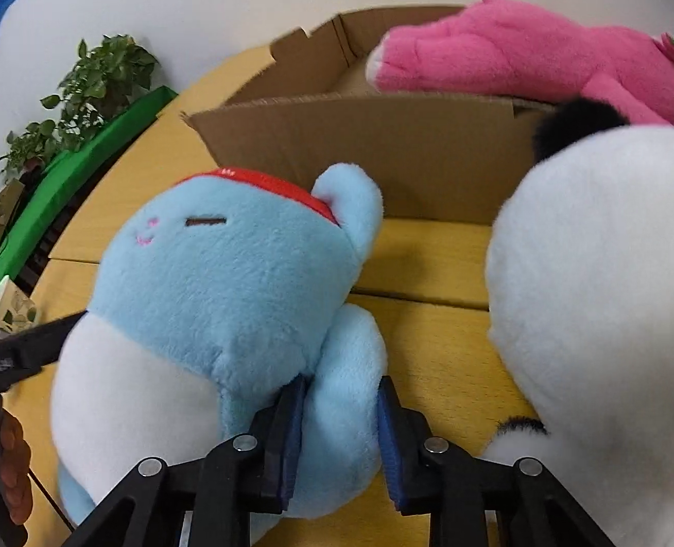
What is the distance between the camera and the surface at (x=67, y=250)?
Depth: 33.1 cm.
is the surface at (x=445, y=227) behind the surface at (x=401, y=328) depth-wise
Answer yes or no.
Yes.
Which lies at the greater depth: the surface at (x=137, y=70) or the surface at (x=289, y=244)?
The surface at (x=137, y=70), by depth.
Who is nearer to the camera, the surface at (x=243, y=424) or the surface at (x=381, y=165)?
The surface at (x=243, y=424) is in front.
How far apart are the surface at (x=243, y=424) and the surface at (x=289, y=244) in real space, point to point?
About 6.1 cm.
